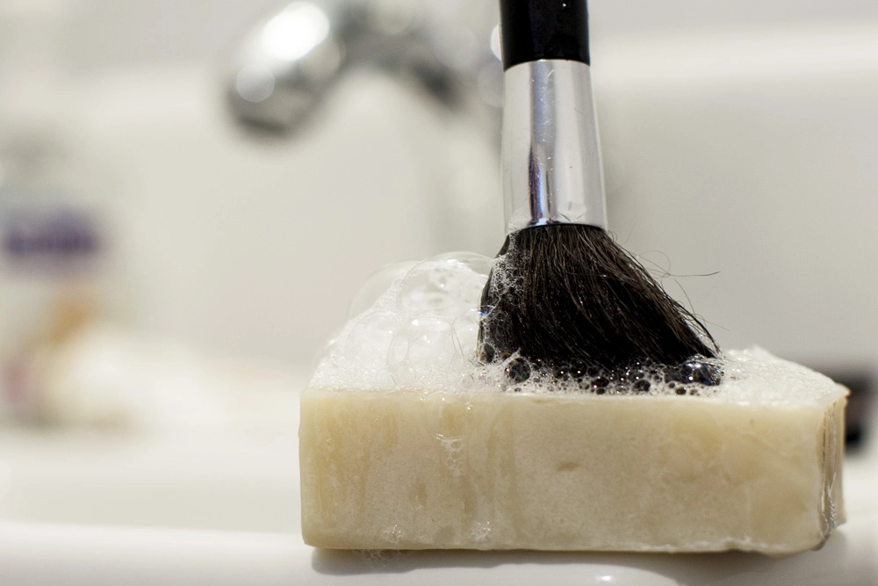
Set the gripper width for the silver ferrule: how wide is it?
1.4 centimeters
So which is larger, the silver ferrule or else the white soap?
The white soap
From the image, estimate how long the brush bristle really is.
3.3 centimeters
